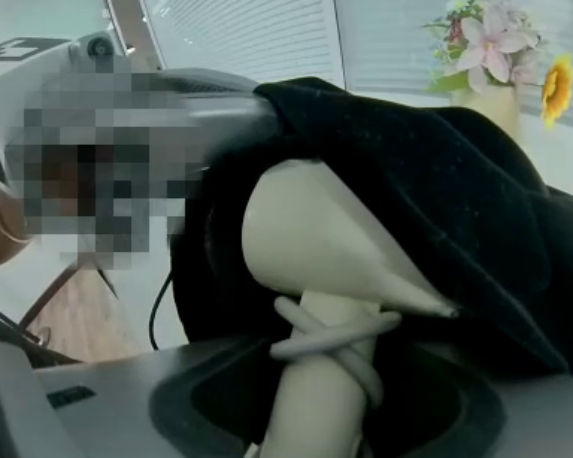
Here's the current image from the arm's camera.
Depth of the cream plastic hair dryer located at (309, 218) from the viewer in centimetres? No need to be exact.
The camera depth at the cream plastic hair dryer located at (309, 218) is 8 cm.
Is the surface at (270, 76) less than 40 cm away from where the picture was taken? Return a boolean.
False
Can you tell how far the surface at (161, 370) is from the camera in centimetres? No need to be exact.
From where the picture was taken, the surface at (161, 370) is about 5 cm away.
What is the distance between the camera and the surface at (258, 260) in centimetres? No need to be exact.
The image puts the surface at (258, 260) at a depth of 9 cm.
How far off is the surface at (452, 393) from whoever took this picture in centimetres? No need to be exact.
The z-distance from the camera to the surface at (452, 393) is 4 cm.
Check whether the distance from the camera to the surface at (355, 308) exceeds 5.1 cm. Return a boolean.
True
